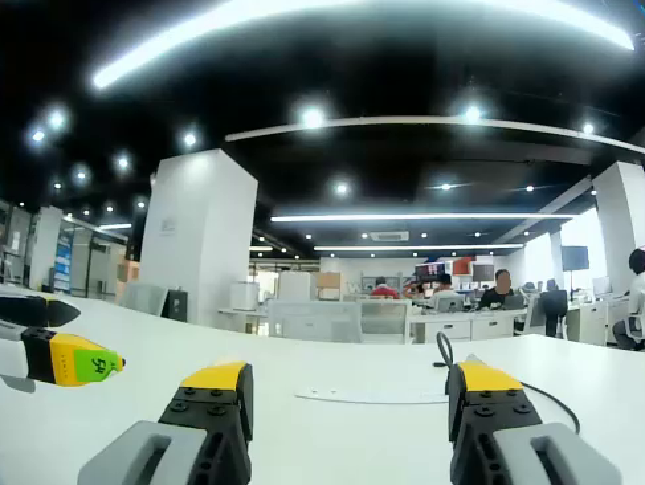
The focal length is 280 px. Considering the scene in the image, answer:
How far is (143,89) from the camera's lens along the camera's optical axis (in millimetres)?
2399

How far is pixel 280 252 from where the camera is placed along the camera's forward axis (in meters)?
5.671

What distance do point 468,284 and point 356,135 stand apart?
416.8 cm

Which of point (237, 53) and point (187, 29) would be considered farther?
point (237, 53)

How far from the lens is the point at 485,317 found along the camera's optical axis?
2.054 meters

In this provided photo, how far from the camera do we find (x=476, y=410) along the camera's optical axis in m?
0.075

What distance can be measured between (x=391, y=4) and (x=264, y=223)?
4.530 meters

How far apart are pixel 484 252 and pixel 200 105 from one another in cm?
580.3

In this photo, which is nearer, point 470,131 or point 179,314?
point 179,314

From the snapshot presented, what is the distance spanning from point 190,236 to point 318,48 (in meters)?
2.231

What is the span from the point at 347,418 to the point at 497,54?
9.059 ft

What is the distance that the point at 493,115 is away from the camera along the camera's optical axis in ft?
8.149

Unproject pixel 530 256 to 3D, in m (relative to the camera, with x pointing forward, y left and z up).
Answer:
(4.983, -4.599, -0.374)

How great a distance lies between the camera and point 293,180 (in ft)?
15.050

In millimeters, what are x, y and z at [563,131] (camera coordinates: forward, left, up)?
(2072, -2673, 1221)

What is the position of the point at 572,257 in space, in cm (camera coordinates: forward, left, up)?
(267.6, -338.2, -26.5)

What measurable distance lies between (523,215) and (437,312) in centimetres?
332.7

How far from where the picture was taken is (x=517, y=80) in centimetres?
188.2

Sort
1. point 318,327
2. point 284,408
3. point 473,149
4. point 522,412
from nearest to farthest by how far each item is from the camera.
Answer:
1. point 522,412
2. point 284,408
3. point 318,327
4. point 473,149

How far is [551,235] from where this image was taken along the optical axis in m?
4.904

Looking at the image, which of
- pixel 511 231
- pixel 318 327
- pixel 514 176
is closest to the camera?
pixel 318 327

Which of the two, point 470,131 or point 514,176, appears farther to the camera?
point 514,176

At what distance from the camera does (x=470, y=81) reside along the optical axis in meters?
2.100
